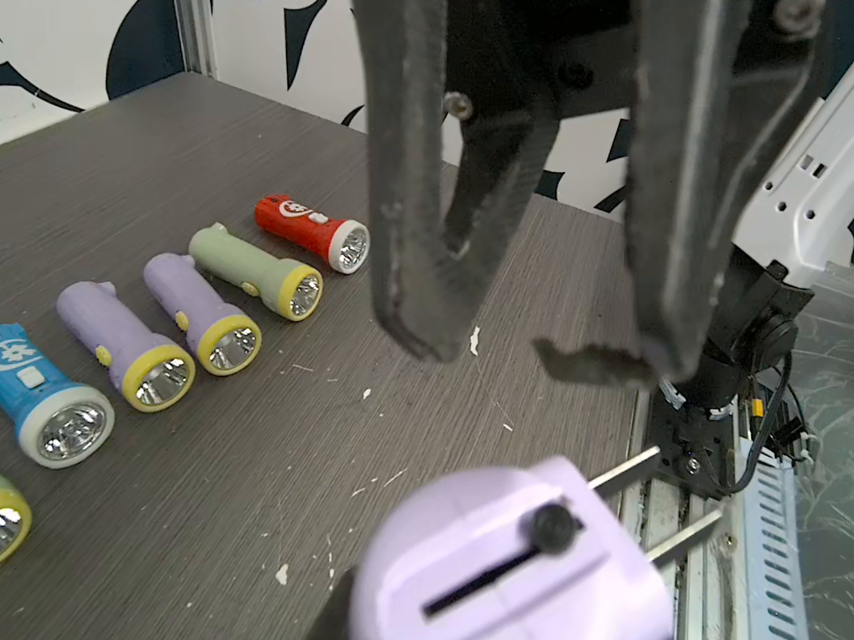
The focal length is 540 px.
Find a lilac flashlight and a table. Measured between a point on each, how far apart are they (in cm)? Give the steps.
Lilac flashlight: at (509, 633), depth ~ 6.0 cm
Table: at (190, 178), depth ~ 60.7 cm
Offset across the image ~ 36.0 cm
Depth offset = 60.7 - 6.0 = 54.7 cm
Distance = sqrt(offset across the image**2 + depth offset**2) = sqrt(36.0**2 + 54.7**2) = 65.5 cm
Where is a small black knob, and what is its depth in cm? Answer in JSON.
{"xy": [556, 524], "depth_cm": 7.1}
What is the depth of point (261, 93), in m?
0.854
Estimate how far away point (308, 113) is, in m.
0.774
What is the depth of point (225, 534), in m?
0.335
